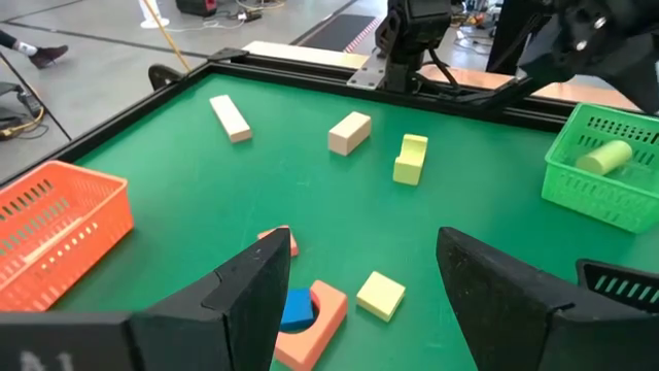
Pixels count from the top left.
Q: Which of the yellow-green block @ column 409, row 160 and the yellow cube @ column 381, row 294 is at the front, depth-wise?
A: The yellow cube
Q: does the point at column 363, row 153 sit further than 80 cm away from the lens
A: No
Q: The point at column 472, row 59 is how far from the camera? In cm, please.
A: 268.4 cm
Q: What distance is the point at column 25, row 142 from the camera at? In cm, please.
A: 205.9 cm
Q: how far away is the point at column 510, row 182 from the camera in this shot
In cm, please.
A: 38.8 cm
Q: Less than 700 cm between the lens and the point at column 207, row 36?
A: Yes
